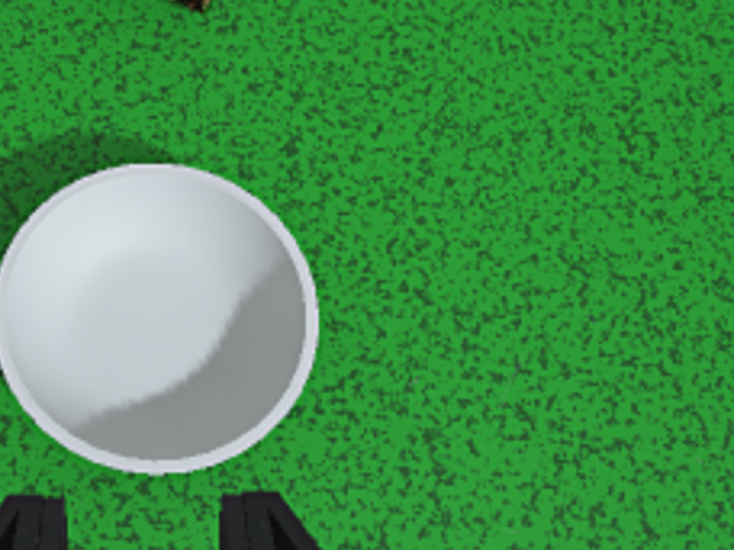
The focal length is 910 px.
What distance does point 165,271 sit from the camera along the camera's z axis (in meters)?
0.240

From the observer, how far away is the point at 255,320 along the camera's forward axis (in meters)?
0.239

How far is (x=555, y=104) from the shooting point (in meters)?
0.297

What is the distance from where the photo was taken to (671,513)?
258 mm

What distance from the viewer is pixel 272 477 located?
233 millimetres

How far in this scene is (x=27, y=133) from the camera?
0.813ft

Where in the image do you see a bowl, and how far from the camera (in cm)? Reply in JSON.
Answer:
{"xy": [156, 320], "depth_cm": 23.5}
